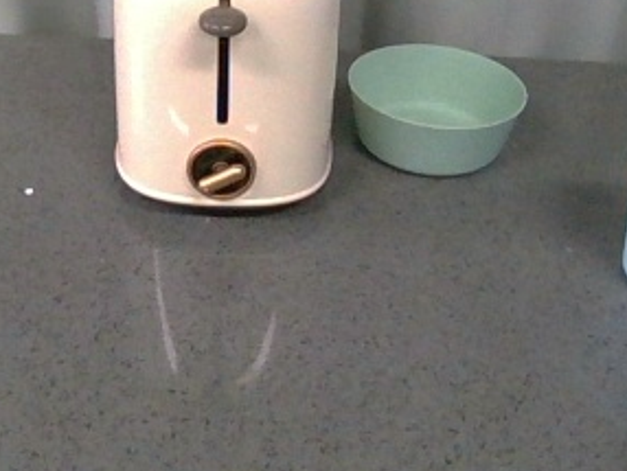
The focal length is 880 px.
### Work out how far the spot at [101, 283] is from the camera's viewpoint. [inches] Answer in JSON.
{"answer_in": 18.8}

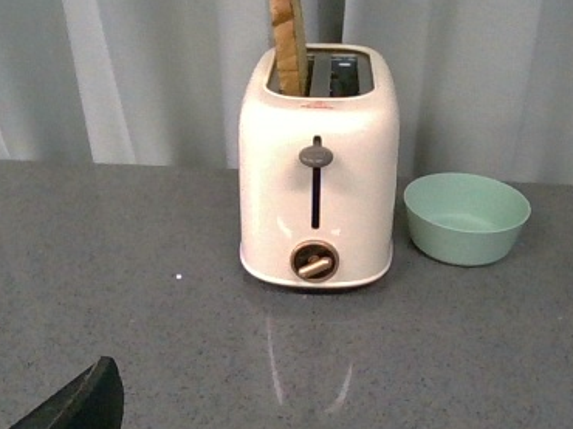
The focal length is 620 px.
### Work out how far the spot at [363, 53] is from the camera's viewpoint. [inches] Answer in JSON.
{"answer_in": 24.3}

